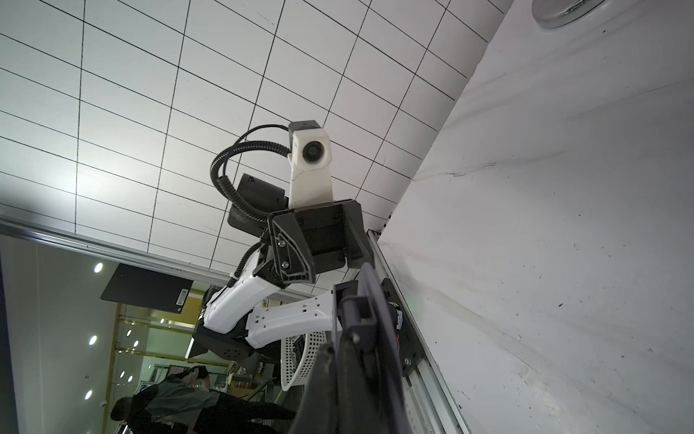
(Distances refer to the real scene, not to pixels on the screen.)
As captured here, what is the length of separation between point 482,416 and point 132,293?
0.93m

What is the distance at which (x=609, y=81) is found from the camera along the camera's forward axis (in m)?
0.31

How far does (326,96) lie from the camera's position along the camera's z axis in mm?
607

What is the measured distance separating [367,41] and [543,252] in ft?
1.77

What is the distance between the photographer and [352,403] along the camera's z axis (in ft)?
0.21

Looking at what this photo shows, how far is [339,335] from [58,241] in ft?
2.96

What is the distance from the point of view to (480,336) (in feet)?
1.20

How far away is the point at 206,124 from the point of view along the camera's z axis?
1.932 ft

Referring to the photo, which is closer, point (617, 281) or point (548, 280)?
point (617, 281)

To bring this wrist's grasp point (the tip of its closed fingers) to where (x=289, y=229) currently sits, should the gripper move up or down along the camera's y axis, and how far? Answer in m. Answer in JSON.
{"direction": "up", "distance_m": 0.040}

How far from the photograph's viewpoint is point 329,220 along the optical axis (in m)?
0.26

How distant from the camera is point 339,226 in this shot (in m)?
0.27

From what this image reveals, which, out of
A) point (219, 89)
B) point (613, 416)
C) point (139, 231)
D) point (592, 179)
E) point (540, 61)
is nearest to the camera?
point (613, 416)

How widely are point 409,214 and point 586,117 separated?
355mm

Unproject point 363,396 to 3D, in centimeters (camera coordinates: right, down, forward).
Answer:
(0.7, 4.6, 6.6)

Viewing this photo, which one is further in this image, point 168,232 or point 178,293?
point 178,293

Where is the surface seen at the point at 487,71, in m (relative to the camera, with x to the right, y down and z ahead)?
(0.321, -0.289, 0.518)

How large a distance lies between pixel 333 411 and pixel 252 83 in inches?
25.24

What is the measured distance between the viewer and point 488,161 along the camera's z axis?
1.461 ft

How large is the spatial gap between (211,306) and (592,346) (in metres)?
0.54

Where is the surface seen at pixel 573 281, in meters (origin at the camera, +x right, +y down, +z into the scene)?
(0.277, 0.070, 0.283)

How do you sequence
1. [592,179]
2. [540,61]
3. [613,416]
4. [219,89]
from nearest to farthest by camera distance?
1. [613,416]
2. [592,179]
3. [540,61]
4. [219,89]

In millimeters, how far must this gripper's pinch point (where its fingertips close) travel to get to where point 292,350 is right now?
843

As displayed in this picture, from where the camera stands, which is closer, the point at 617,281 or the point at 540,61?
the point at 617,281

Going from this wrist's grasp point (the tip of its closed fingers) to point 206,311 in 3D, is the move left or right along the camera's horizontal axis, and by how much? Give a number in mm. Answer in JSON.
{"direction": "left", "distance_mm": 245}

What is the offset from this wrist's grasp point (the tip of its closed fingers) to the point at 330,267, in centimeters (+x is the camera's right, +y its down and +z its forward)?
(-0.7, 0.1, 17.0)

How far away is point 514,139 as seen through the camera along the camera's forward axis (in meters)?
0.41
